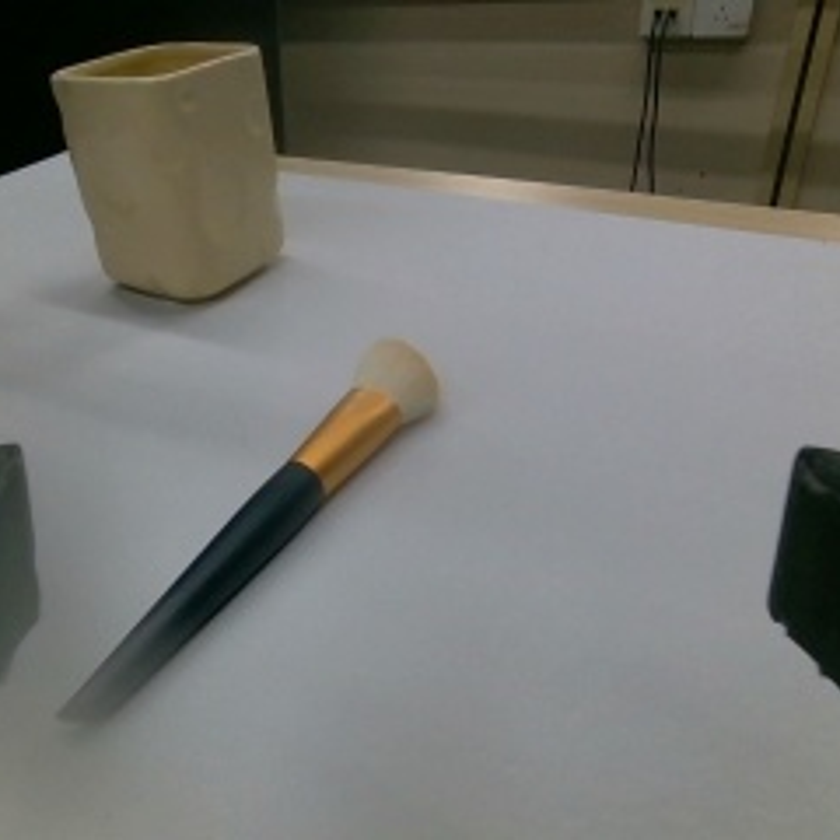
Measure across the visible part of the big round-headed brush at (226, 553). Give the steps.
Actual span: about 16.4 cm
Endpoints: (63, 717), (421, 358)
Apparent span = sqrt((421 - 63)^2 + (717 - 358)^2) = 507 px
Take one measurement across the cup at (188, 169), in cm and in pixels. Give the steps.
Actual span: about 9.4 cm
Endpoints: (83, 196), (270, 149)
Apparent span = sqrt((270 - 83)^2 + (196 - 149)^2) = 193 px
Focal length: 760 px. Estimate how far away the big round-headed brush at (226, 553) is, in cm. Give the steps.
Depth = focal length * actual span / apparent span = 760 * 16.4 / 507 = 24.6 cm
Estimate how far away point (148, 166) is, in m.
0.34
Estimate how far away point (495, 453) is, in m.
0.26
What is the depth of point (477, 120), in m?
1.54
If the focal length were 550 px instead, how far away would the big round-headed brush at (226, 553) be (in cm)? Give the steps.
Depth = focal length * actual span / apparent span = 550 * 16.4 / 507 = 17.8 cm
